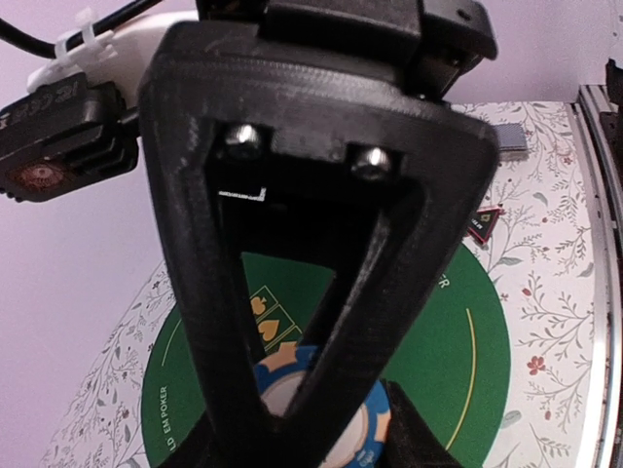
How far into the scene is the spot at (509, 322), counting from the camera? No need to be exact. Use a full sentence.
Along the camera's viewing axis, the spot at (509, 322) is 276 millimeters out.

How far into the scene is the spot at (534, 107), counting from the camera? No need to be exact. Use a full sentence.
Along the camera's viewing axis, the spot at (534, 107) is 464 millimeters out.

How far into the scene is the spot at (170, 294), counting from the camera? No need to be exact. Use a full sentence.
Along the camera's viewing axis, the spot at (170, 294) is 539 millimeters out.

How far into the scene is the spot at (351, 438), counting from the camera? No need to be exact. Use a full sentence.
Along the camera's viewing axis, the spot at (351, 438) is 68 millimeters out.

